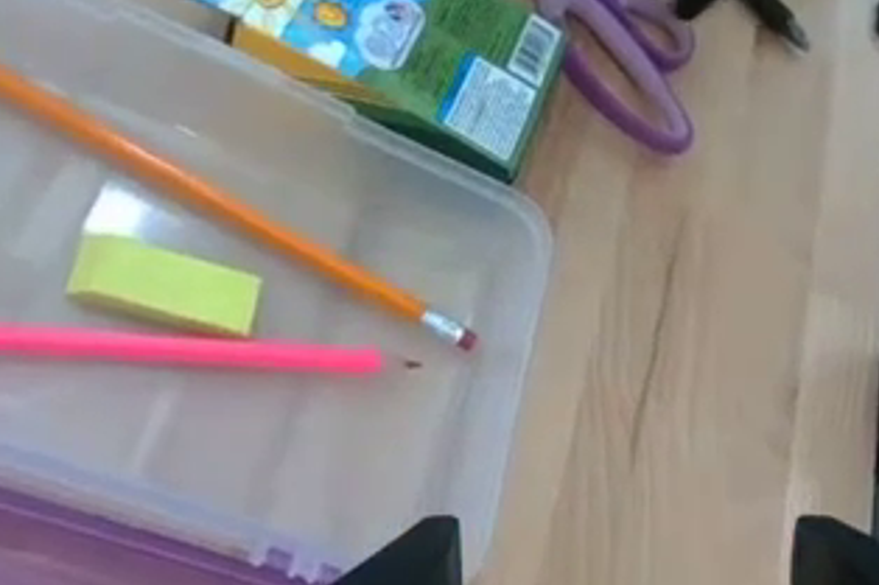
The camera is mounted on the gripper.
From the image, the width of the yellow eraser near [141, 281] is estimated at 2.0 cm.
